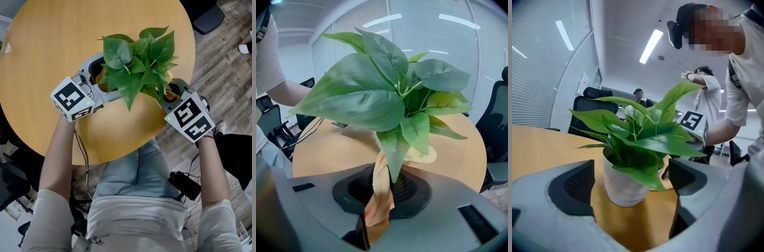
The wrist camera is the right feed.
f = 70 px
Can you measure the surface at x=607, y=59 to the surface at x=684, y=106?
444.5 centimeters.
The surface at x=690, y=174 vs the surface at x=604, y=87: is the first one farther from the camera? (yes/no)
No.
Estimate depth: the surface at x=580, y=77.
112.2 centimeters.
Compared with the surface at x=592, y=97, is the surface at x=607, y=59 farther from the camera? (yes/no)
Yes.
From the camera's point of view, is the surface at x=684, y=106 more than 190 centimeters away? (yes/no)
Yes.
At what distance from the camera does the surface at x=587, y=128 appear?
70.8 centimeters.
